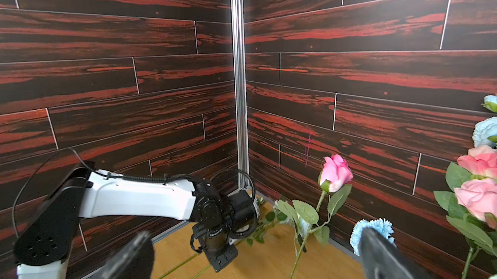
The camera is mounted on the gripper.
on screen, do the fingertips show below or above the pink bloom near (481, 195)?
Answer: Below.
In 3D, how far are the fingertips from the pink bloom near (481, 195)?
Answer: Approx. 38.9 centimetres.
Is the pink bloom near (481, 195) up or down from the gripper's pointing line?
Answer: Down.
